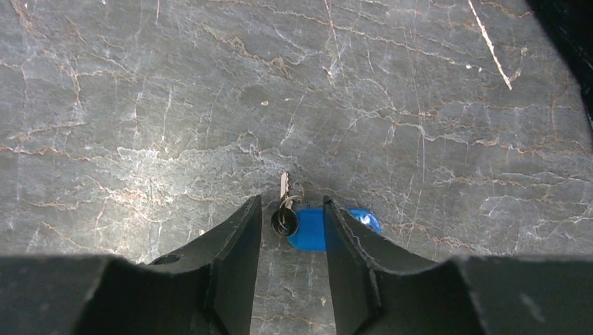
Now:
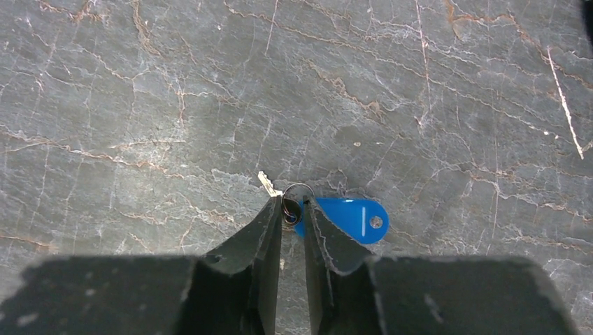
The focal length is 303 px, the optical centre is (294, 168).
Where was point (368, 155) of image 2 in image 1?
[278, 114]
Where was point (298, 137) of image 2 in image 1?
[202, 104]
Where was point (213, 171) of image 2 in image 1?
[119, 149]
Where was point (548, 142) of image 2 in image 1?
[472, 76]
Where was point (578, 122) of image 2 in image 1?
[502, 51]
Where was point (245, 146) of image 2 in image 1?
[148, 120]
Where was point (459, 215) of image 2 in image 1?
[384, 163]
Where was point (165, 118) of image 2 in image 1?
[61, 102]
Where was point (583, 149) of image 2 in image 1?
[510, 78]
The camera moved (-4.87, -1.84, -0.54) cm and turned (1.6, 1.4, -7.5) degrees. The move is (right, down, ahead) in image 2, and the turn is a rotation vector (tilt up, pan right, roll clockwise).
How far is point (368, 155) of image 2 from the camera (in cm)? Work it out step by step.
Same point in image 1: (278, 114)
Lens distortion: small
With the camera's turn undone = (278, 114) rotated by (-1.6, -1.4, 7.5) degrees = (277, 121)
Shift in x = 277 − 368 = -91 px
Pixels from centre = 277 − 294 = -17 px
Depth = (focal length × move right − pixels from centre × move ahead) / shift = (303 × (-4.87) − (-17) × (-0.54)) / (-91) = (-1475.61 − 9.18) / (-91) = -1484.79 / (-91) = 16.3 cm
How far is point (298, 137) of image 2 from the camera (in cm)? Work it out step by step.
Same point in image 1: (202, 104)
Lens distortion: small
With the camera's turn undone = (202, 104) rotated by (-1.6, -1.4, 7.5) degrees = (203, 100)
Shift in x = 203 − 298 = -95 px
Pixels from centre = 203 − 294 = -91 px
Depth = (focal length × move right − pixels from centre × move ahead) / shift = (303 × (-4.87) − (-91) × (-0.54)) / (-95) = (-1475.61 − 49.14) / (-95) = -1524.75 / (-95) = 16.1 cm
